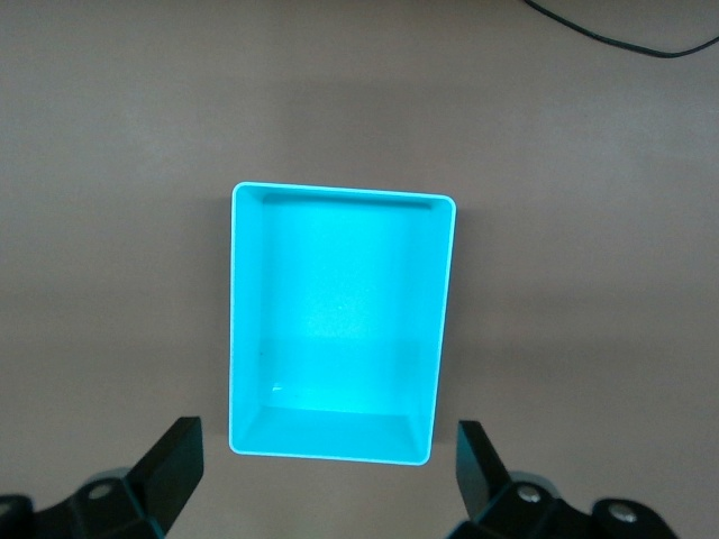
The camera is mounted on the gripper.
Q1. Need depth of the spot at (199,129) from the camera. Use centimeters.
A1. 52.2 centimeters

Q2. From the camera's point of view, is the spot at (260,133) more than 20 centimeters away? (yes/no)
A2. Yes

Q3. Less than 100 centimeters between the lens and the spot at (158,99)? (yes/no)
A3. Yes

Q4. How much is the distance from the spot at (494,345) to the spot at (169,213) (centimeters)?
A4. 44.4 centimeters

